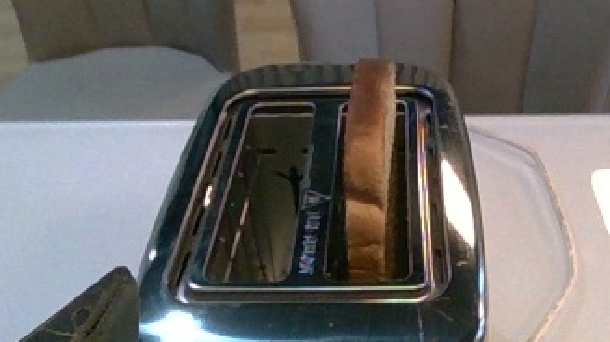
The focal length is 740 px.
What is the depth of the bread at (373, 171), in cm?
35.5
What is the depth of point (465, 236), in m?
0.332
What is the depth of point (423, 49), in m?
1.157
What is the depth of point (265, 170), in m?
0.448
